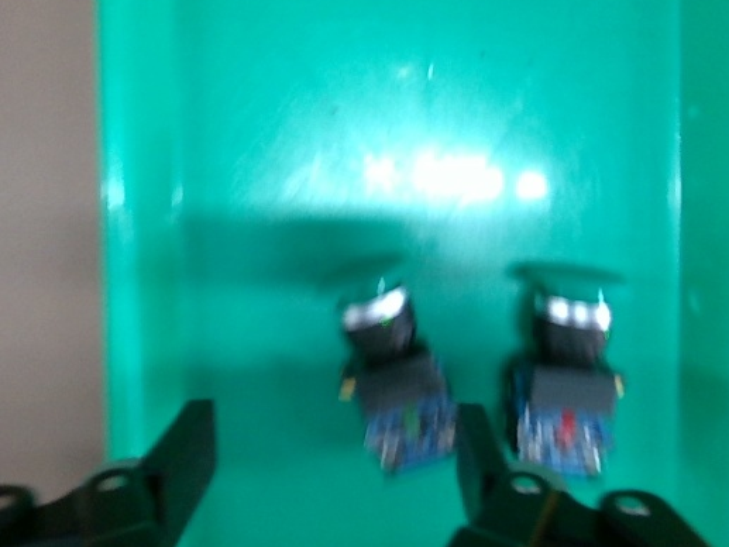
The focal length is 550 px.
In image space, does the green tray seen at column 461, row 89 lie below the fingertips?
Nope
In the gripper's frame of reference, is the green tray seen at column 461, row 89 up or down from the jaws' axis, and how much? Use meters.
Up 0.110 meters
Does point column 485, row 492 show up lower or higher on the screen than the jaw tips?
Lower
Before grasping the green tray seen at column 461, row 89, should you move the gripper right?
Yep
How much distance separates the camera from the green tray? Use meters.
Approx. 0.228 meters
